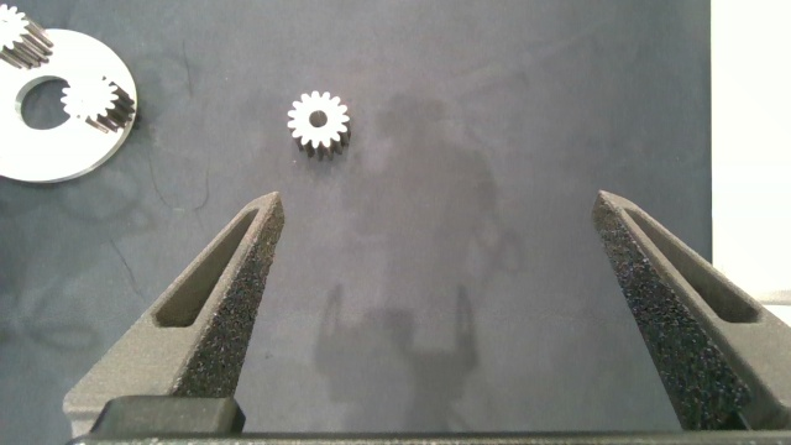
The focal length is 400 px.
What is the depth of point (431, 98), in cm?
37.6
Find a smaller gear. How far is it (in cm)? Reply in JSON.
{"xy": [97, 100], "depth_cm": 31.6}
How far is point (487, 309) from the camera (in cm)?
34.4
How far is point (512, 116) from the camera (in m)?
0.38
